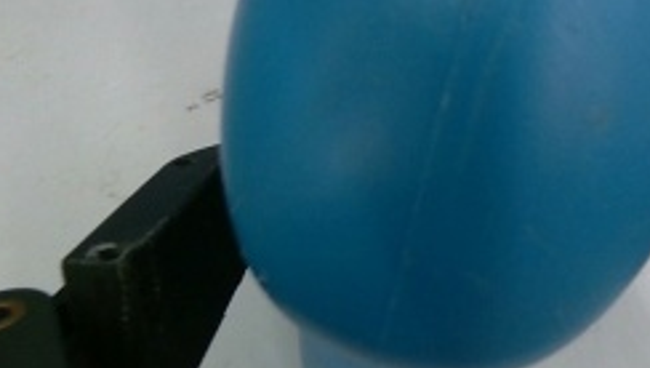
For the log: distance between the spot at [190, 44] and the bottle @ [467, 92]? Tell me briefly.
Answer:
Around 22.6 cm, point to point.
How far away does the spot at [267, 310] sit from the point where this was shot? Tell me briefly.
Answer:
I'd say 20.2 cm.
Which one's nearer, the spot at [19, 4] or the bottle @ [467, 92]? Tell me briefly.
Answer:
The closer one is the bottle @ [467, 92].
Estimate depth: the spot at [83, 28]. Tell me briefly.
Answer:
It's about 27.0 cm away.
